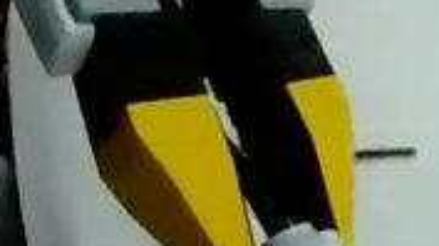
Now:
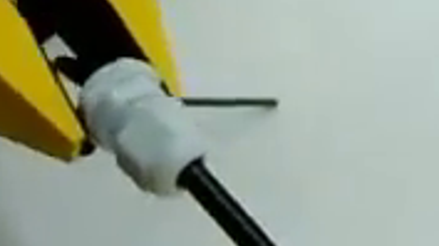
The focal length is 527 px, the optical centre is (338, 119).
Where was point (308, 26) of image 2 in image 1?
[416, 77]
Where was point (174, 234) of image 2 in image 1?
hidden
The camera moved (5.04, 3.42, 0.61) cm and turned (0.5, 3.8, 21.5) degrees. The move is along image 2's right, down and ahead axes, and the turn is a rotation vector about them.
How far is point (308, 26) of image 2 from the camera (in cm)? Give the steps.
Match in image 1: (416, 77)
Lens distortion: small
Corrected for the turn = (416, 77) rotated by (-0.5, -3.8, -21.5) degrees = (362, 63)
Parallax in x = 362 - 308 = 54 px
Pixels from centre = 362 - 338 = 24 px
Depth = (focal length * move right - pixels from centre * move ahead) / parallax = (527 * 5.04 - 24 * 0.61) / 54 = (2656.08 - 14.64) / 54 = 2641.44 / 54 = 48.9 cm
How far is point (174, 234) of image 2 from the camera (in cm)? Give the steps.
Match in image 1: hidden, so can't triangulate
Estimated depth ≈ 31.7 cm
